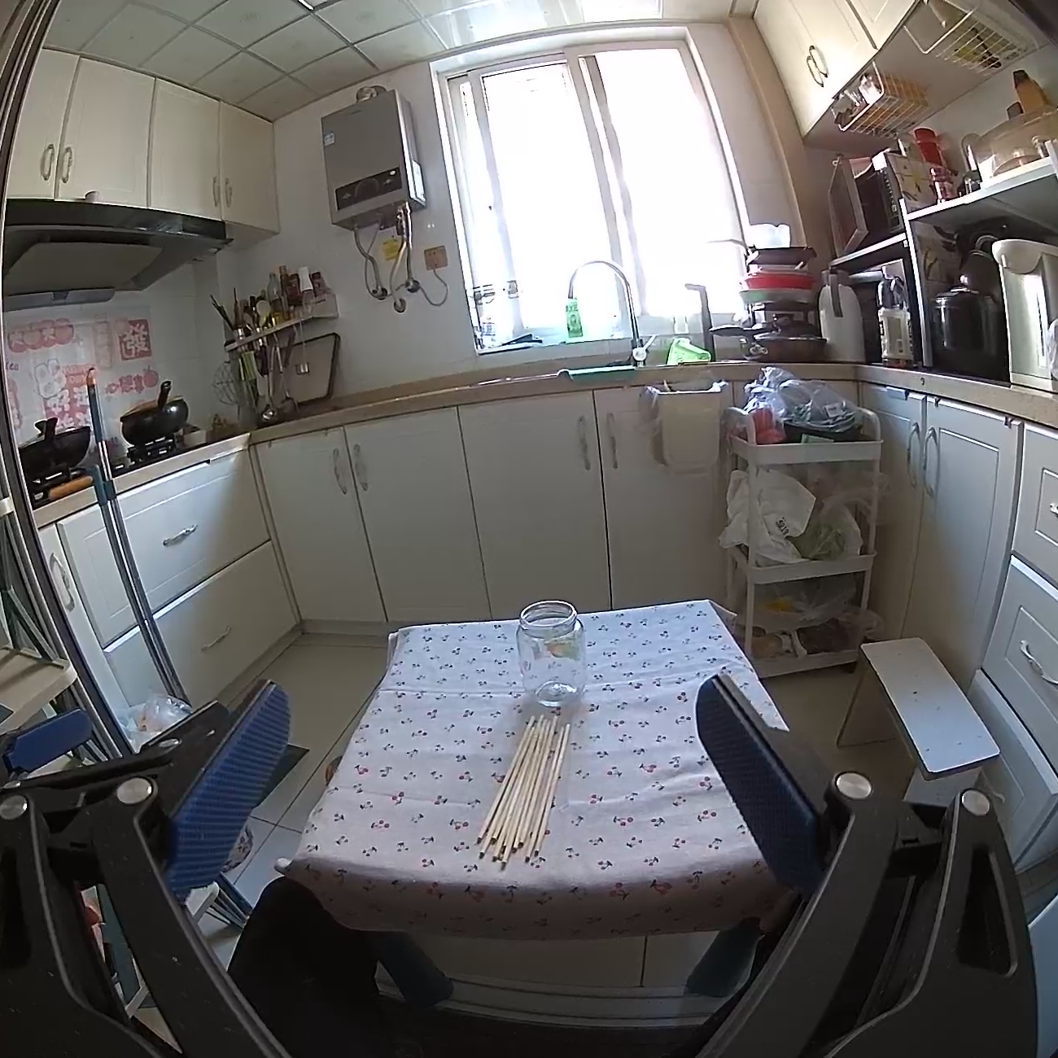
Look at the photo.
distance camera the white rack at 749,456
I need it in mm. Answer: 985 mm.
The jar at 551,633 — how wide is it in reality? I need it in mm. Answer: 81 mm.
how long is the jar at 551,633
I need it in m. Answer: 0.137 m.
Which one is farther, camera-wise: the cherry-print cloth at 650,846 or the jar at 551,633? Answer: The jar.
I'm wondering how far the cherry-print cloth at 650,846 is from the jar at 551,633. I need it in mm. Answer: 273 mm.
